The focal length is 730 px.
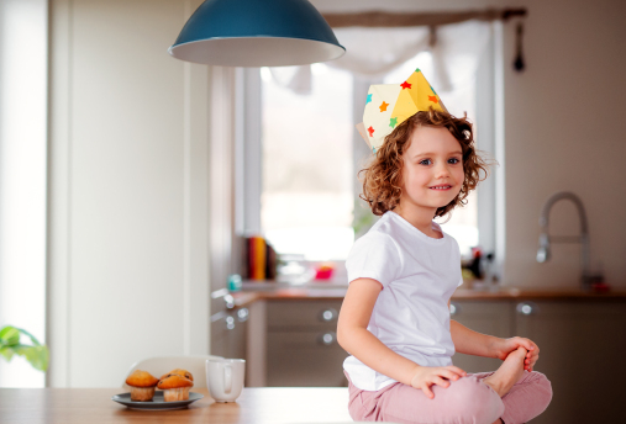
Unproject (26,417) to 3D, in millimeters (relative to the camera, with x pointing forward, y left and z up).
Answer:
(1468, 575, -413)

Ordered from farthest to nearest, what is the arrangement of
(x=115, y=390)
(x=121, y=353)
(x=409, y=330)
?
(x=121, y=353) → (x=115, y=390) → (x=409, y=330)

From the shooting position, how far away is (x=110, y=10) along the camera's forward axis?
2.94 meters

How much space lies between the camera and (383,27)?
4.09 metres

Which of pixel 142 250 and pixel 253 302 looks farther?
pixel 253 302

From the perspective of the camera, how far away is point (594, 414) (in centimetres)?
358

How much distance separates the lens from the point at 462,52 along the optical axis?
13.3ft

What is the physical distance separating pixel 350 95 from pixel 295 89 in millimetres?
424

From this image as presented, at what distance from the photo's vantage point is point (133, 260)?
2.94 meters

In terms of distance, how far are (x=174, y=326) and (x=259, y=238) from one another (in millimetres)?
1367

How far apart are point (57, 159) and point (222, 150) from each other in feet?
2.36

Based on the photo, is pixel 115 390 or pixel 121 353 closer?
pixel 115 390

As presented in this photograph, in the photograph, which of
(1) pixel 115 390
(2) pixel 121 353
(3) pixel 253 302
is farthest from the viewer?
(3) pixel 253 302

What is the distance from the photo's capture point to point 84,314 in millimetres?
2942

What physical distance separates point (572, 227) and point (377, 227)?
2.99 metres

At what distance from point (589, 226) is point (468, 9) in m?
1.41

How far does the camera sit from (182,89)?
2.93 m

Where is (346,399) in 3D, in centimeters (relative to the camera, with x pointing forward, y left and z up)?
(159, -7, -41)

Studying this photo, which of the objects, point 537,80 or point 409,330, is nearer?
point 409,330

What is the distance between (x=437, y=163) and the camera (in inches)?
51.9

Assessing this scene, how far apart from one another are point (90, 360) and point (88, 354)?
0.03 m

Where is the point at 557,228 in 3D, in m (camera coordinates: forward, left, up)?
(4.02, -1.36, -0.09)

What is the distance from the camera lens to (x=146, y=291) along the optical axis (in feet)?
9.62
